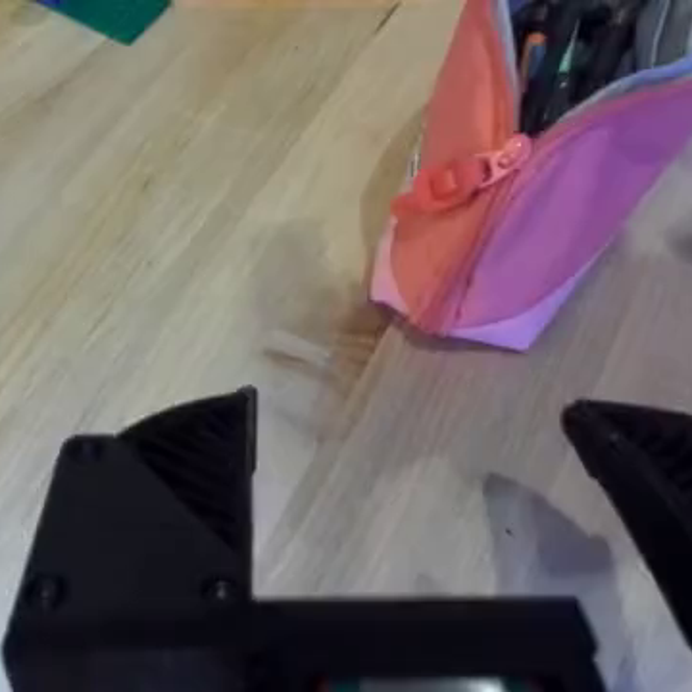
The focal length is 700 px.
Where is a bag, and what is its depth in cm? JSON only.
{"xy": [512, 208], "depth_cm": 26.0}
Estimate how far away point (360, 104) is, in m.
0.382
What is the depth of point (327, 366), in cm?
31.5
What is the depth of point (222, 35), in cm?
40.9
